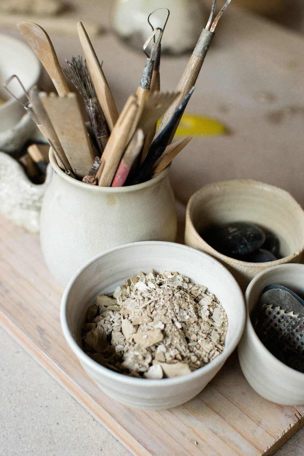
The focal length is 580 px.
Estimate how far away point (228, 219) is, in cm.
56.3
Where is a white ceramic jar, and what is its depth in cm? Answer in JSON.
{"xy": [100, 218], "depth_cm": 46.4}
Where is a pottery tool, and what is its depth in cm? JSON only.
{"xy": [98, 79], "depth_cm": 43.7}
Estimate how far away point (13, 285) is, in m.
0.534
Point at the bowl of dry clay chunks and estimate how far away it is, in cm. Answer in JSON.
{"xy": [152, 322], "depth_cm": 43.5}
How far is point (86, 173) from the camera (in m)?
0.457
